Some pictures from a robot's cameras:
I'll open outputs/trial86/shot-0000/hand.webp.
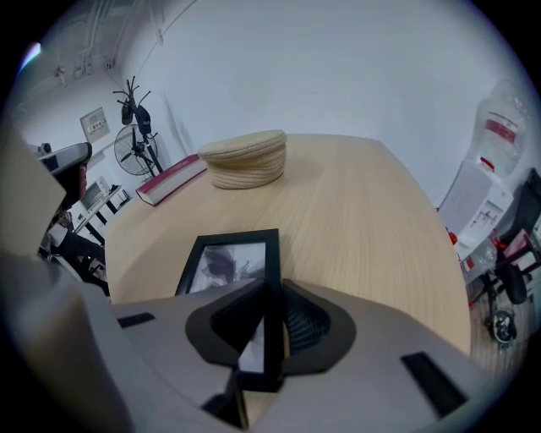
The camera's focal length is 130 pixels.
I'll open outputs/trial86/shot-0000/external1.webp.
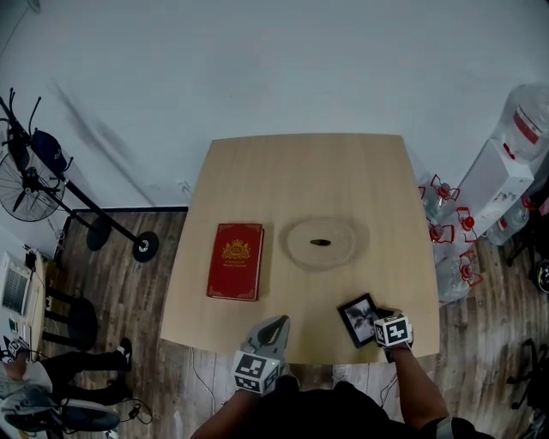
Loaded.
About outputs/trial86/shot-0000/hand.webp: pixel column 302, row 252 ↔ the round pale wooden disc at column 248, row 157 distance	17.2 cm
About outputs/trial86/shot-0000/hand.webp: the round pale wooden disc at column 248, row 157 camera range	20.2 cm
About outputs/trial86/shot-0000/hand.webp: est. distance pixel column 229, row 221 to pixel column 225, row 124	102.2 cm
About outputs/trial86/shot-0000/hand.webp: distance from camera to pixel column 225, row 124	83.9 cm
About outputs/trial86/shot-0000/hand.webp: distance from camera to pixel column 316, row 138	55.0 cm
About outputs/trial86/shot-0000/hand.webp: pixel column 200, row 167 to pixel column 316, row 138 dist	53.5 cm
